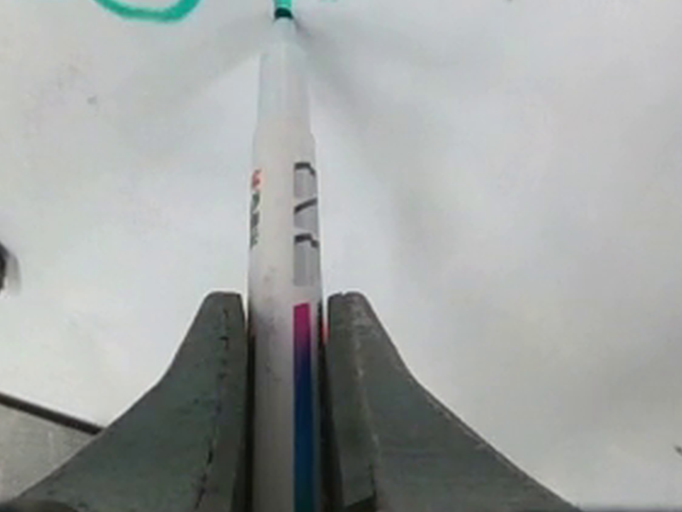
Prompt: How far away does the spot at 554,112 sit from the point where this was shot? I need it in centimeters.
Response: about 18.7 centimeters

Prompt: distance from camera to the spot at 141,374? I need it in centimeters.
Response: about 28.3 centimeters

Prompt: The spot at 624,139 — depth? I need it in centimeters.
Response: about 18.8 centimeters

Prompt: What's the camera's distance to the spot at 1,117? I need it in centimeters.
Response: about 21.8 centimeters

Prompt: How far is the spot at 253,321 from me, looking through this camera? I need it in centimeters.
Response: about 12.9 centimeters

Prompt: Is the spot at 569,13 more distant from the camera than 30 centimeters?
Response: no

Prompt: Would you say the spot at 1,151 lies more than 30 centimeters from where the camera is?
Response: no

